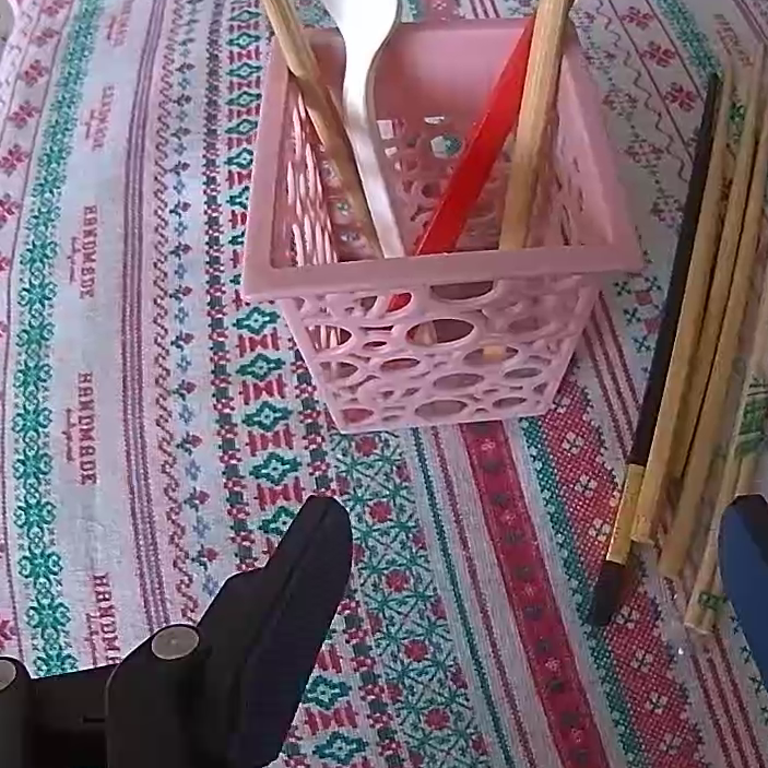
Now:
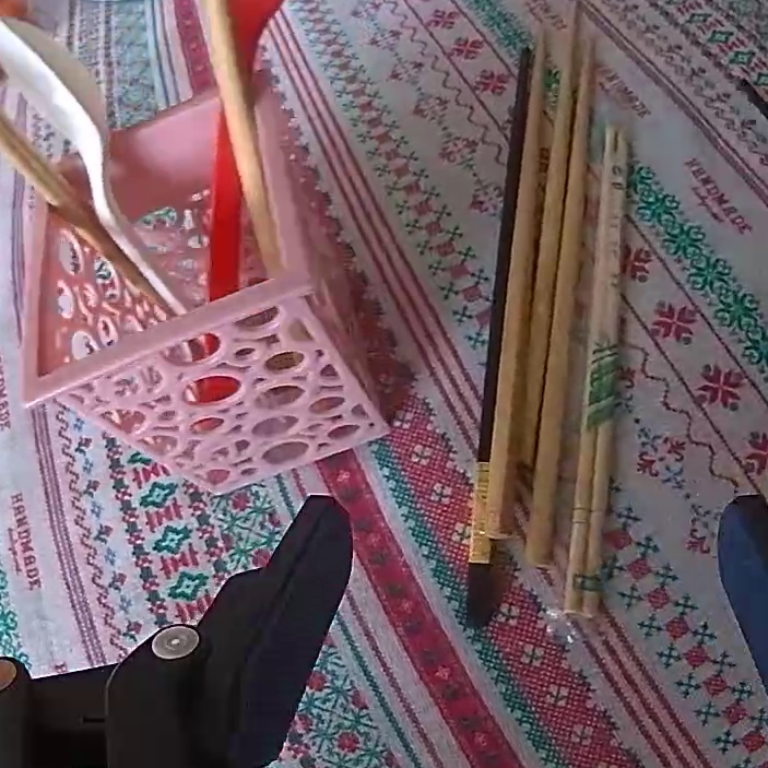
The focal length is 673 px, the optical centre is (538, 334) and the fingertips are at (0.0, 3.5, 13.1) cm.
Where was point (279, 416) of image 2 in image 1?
[470, 373]
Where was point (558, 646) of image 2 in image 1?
[668, 656]
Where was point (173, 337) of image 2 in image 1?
[460, 273]
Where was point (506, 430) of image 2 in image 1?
[667, 441]
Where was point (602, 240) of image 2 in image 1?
out of view
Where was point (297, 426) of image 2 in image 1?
[476, 387]
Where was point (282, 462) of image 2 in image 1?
[428, 417]
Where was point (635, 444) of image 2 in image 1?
out of view
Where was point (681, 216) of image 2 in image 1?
out of view
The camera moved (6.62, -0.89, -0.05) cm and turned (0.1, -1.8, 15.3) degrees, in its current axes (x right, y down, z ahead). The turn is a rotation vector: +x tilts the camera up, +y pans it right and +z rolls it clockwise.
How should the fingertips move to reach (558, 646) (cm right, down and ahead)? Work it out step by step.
Same point in image 1: (668, 656)
Lens distortion: too large to triangulate
Estimated depth ~ 19.1 cm
Right of the camera ~ 0.6 cm
Down from the camera ~ 9.6 cm
From the fingertips = (right, down, depth) - fingertips = (0.6, 9.6, 19.1) - (0.0, 3.5, 13.1) = (0.6, 6.1, 6.0) cm
If I closed now, would that point be between the fingertips? no
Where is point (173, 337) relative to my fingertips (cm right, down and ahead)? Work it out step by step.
Same point in image 1: (460, 273)
Lens distortion: too large to triangulate
Estimated depth ~ 12.8 cm
Right of the camera ~ -7.8 cm
Down from the camera ~ 0.1 cm
From the fingertips = (right, down, depth) - fingertips = (-7.8, 0.1, 12.8) - (0.0, 3.5, 13.1) = (-7.8, -3.4, -0.3) cm
If I closed now, would that point be between the fingertips? no
